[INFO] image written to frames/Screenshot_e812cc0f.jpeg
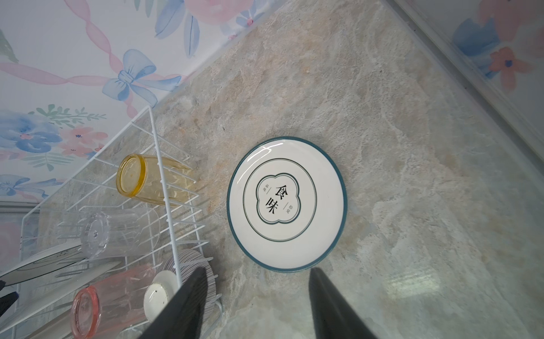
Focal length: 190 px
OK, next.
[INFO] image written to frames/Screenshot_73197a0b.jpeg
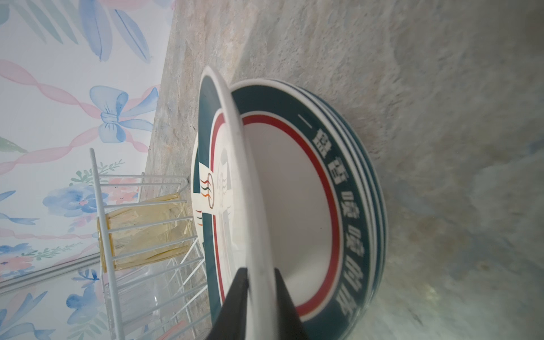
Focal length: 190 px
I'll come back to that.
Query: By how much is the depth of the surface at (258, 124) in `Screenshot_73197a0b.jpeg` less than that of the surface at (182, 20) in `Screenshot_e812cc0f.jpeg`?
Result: 0.243 metres
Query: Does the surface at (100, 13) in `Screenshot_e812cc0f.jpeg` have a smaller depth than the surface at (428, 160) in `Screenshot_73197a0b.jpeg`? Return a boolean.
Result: false
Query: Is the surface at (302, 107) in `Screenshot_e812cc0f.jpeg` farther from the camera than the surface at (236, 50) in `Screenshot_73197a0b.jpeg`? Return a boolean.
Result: true
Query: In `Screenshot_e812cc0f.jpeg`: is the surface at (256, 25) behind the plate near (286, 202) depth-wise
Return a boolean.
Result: true
